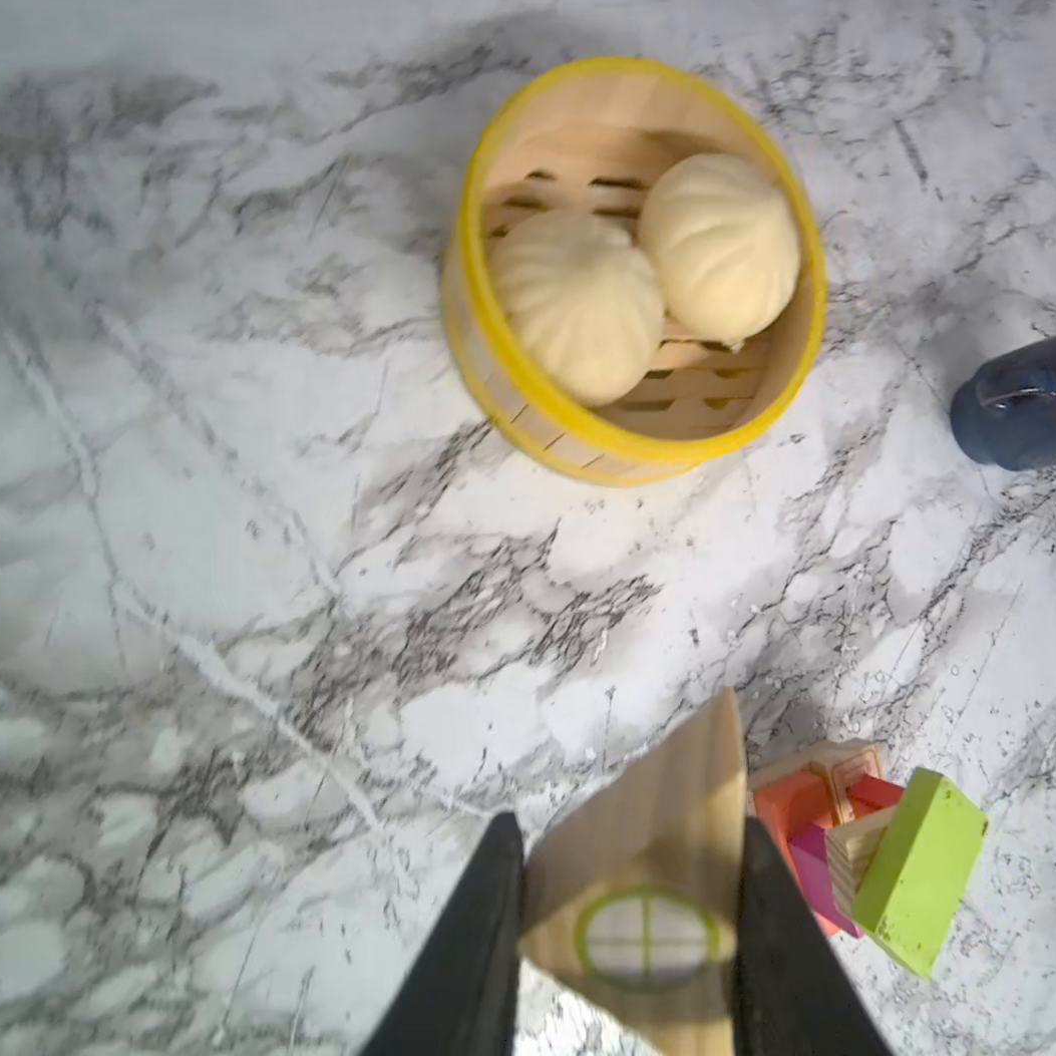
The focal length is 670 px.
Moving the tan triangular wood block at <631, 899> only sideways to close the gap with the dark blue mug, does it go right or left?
right
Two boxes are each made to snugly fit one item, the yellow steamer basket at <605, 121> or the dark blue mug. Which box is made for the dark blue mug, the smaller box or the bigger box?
the smaller box
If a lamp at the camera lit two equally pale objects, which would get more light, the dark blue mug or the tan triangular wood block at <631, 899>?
the tan triangular wood block
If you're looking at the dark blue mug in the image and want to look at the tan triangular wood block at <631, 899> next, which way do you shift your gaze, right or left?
left
